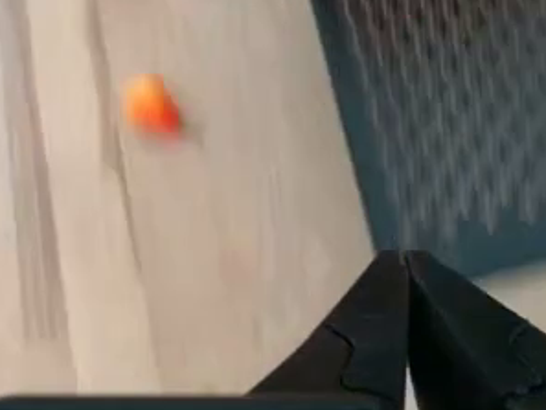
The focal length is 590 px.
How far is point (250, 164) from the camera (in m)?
0.372
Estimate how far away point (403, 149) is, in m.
0.229
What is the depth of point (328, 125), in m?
0.377
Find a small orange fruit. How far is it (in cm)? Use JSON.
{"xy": [149, 107], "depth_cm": 36.1}
